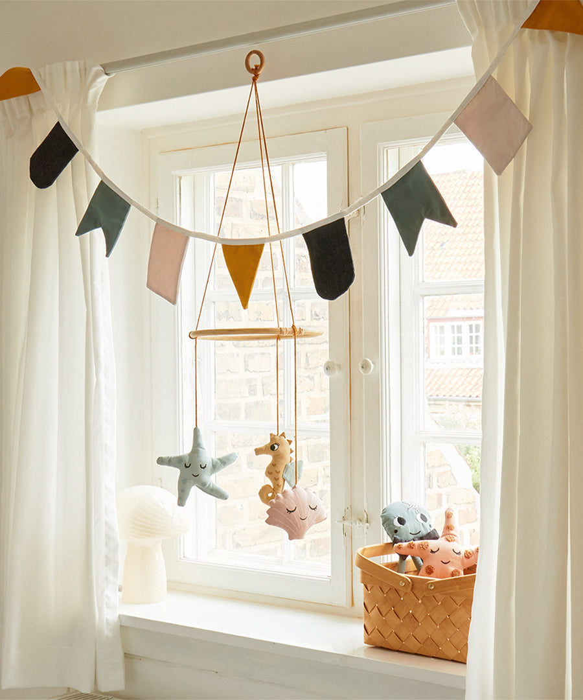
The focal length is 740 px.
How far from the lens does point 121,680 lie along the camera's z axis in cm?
179

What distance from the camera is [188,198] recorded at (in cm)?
210

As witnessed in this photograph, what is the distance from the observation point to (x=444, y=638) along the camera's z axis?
1.54 m

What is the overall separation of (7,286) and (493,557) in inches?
52.3

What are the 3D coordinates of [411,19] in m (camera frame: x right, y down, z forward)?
(0.25, -0.68, 1.52)

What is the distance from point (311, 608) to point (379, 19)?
1401mm

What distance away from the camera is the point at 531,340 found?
134 centimetres

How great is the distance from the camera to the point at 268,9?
5.47 feet

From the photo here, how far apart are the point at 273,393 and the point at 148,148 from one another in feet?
2.60

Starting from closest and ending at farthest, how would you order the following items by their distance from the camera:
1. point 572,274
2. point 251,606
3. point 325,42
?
point 572,274
point 325,42
point 251,606

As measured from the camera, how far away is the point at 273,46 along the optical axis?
167 cm

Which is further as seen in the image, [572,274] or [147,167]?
[147,167]

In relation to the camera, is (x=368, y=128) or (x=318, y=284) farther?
(x=368, y=128)

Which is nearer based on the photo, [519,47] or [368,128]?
[519,47]

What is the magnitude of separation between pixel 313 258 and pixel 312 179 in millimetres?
518

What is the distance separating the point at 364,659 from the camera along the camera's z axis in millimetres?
1577

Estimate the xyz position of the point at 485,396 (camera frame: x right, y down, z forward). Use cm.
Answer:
(37, 9, 140)

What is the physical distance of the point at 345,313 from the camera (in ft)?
6.09

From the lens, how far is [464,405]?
5.85 ft

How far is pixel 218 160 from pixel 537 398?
1.10 meters

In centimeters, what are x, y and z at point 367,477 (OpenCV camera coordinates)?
(19, 32, 182)

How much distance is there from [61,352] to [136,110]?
0.65m

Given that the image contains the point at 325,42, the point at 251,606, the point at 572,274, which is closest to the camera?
the point at 572,274
